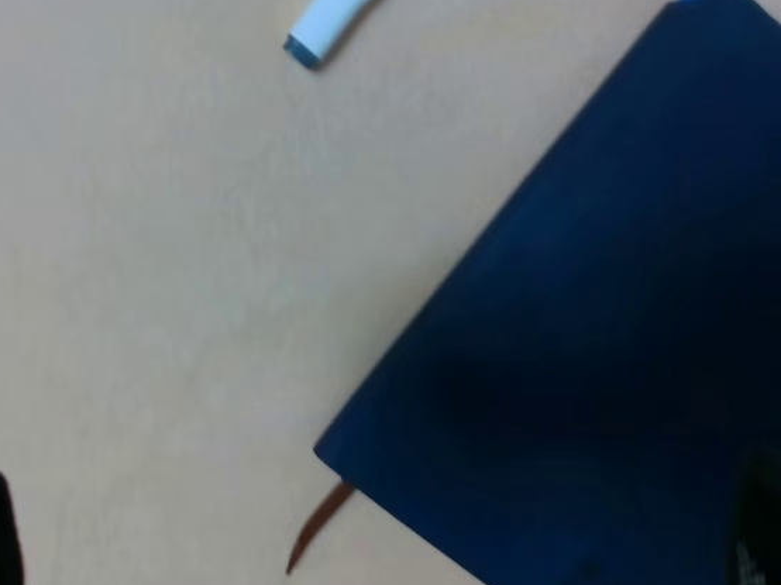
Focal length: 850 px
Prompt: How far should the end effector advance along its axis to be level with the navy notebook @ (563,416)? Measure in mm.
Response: Around 161mm to go.

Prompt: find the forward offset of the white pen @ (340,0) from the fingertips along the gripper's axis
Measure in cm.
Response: 18.9cm forward.

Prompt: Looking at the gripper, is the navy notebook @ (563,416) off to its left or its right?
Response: I'm going with right.

